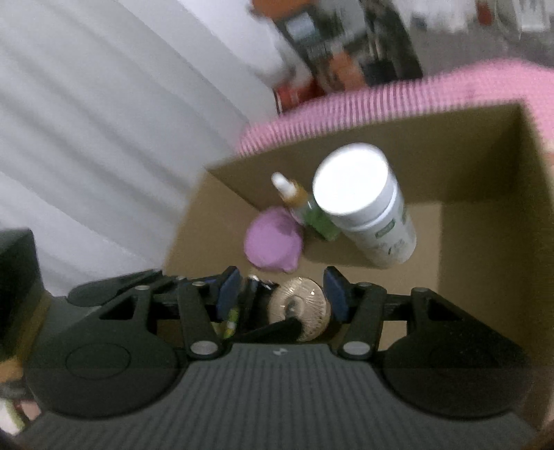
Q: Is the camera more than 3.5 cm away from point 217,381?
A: Yes.
